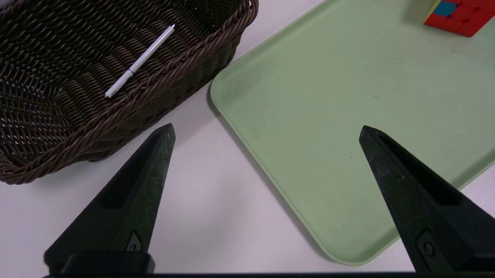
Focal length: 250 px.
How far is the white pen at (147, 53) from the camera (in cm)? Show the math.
Actual size ~ 13.4 cm
Opposite edges: (106, 97), (174, 25)
Size in the image = sqrt((174 - 106)**2 + (97 - 25)**2) = 99 px
Depth = focal length * actual size / size in the image = 250 * 13.4 / 99 = 33.8 cm
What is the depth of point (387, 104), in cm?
29.0
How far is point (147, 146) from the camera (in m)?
0.101
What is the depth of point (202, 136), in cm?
31.4
